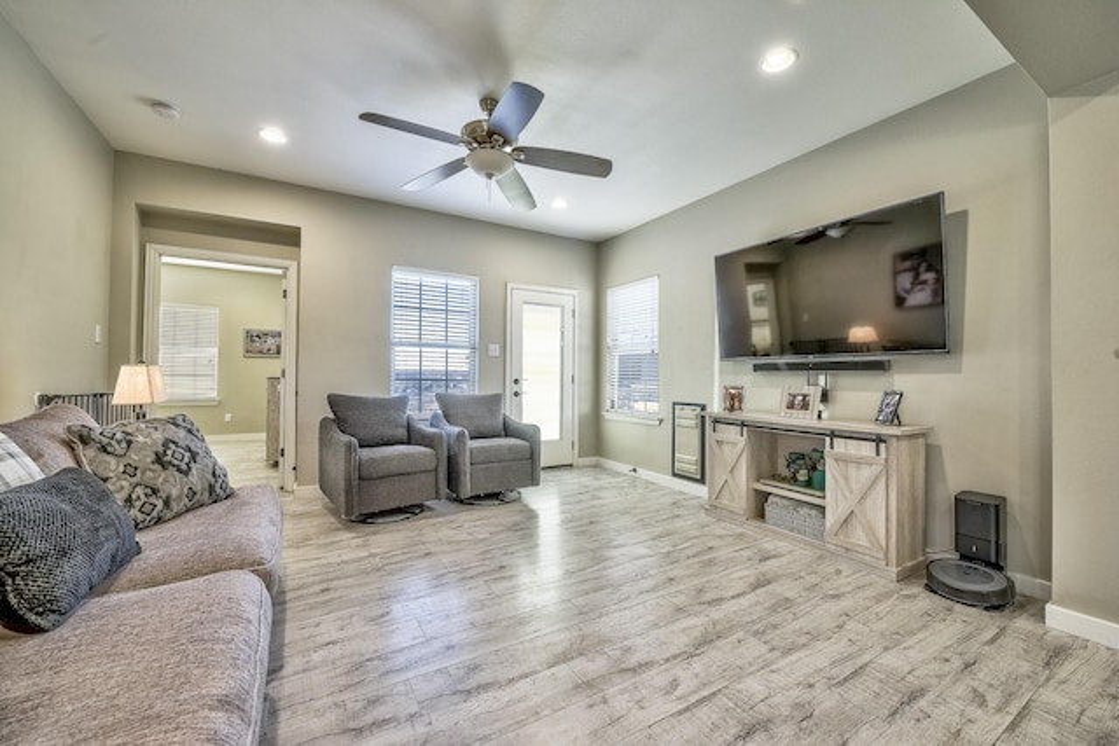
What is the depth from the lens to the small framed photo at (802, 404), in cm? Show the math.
Edge pixels: (782, 402), (820, 402)
Physical size across the line of sight ~ 27.1 cm
Size in pixels = 820 - 782 = 38 px
Focal length ~ 460 px
Depth = focal length * physical size / size in pixels = 460 * 27.1 / 38 = 328.1 cm
